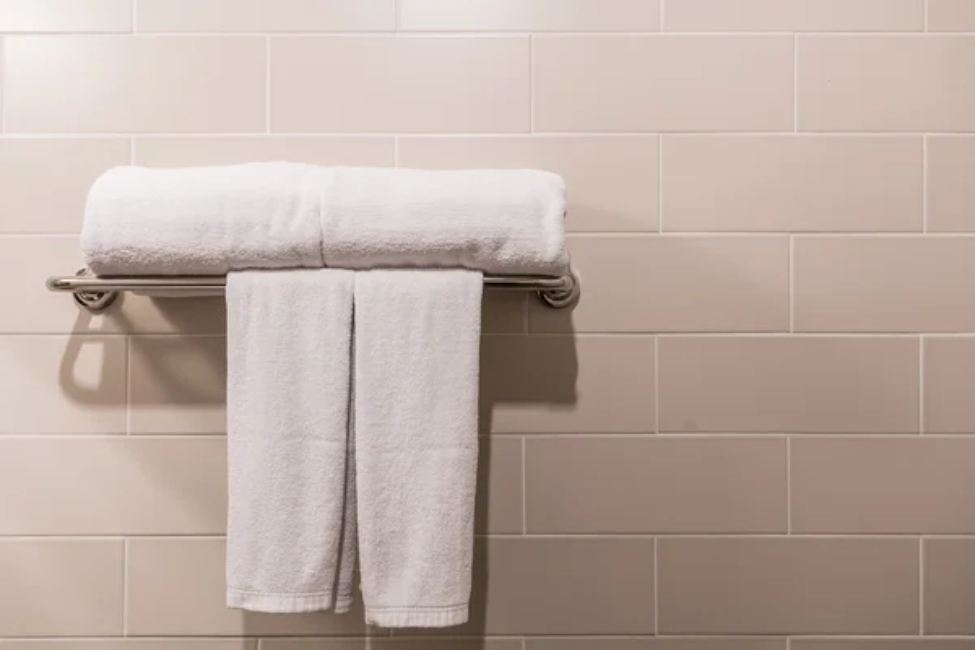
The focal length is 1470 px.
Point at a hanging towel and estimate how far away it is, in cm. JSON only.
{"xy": [416, 442], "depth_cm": 160.3}
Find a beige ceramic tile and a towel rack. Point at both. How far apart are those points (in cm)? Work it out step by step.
Beige ceramic tile: at (788, 385), depth ≈ 176.9 cm
Towel rack: at (208, 283), depth ≈ 163.1 cm
Difference in the image plane ≈ 68.3 cm
Depth difference = 176.9 − 163.1 = 13.8 cm
Distance = √(difference in the image plane² + depth difference²) = √(68.3² + 13.8²) = 69.7 cm
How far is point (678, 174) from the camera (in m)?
1.769
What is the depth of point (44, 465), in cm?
175.8
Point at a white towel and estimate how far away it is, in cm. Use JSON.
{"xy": [320, 221], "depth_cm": 159.1}
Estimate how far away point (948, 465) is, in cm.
176.9
